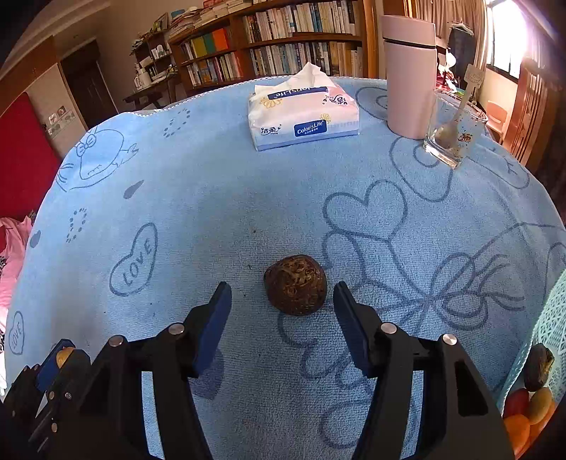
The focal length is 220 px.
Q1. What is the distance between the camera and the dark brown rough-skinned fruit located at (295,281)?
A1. approximately 12 centimeters

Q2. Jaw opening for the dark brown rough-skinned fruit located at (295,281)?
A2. approximately 4 centimeters

